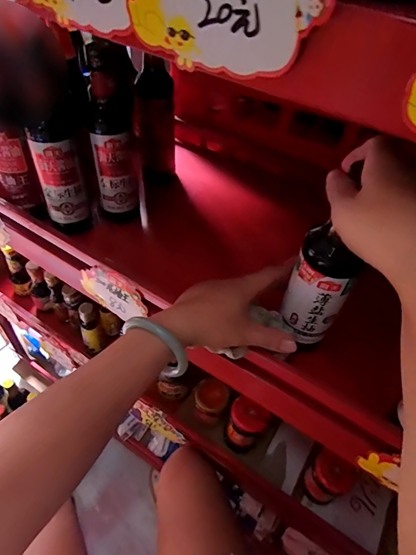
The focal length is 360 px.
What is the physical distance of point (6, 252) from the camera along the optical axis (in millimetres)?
824

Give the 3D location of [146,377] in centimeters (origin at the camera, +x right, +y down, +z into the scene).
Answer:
(-5.8, 9.4, 34.2)

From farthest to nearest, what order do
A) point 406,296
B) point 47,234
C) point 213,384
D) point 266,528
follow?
point 266,528 → point 213,384 → point 47,234 → point 406,296

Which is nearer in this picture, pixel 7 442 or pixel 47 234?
pixel 7 442

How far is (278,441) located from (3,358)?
3.639 ft

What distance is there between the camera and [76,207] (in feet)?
1.761

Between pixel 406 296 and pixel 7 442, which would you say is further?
pixel 7 442

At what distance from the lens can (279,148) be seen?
0.693 meters

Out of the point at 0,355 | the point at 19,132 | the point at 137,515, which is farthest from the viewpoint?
the point at 0,355

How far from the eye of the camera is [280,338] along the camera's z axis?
384 mm

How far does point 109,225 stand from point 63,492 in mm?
408

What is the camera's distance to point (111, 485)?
1.017 meters

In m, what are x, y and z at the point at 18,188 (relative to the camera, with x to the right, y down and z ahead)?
(-0.281, -0.131, 0.540)

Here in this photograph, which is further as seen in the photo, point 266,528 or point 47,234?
point 266,528

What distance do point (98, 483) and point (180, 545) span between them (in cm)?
51.4

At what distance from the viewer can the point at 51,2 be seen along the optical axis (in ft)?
0.858

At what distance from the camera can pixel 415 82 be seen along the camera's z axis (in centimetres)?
16.9

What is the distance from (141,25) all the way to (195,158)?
514mm

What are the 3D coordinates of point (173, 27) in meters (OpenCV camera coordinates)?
(-0.021, -0.150, 0.219)

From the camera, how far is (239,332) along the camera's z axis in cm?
37.8

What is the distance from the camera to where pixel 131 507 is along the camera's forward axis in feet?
3.372

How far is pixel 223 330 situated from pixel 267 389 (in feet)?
0.462

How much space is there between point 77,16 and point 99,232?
14.93 inches
